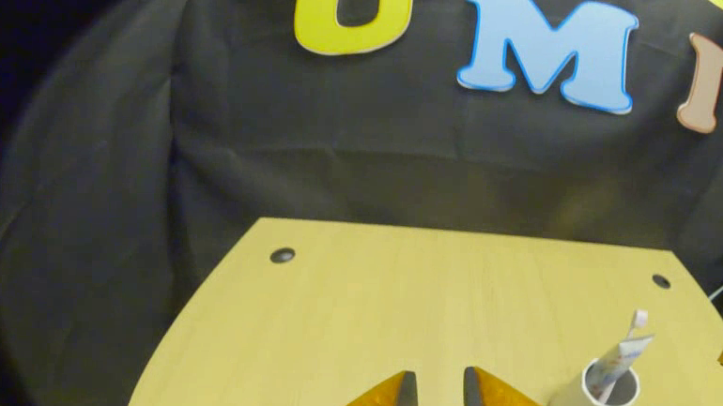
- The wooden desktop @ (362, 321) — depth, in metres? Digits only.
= 0.369
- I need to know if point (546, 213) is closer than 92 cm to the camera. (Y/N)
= Y
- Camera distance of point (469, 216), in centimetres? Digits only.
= 53.9
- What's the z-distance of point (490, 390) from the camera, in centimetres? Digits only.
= 8.9
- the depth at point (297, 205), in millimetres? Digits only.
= 633
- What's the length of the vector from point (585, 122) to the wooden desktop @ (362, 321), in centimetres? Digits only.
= 51.7
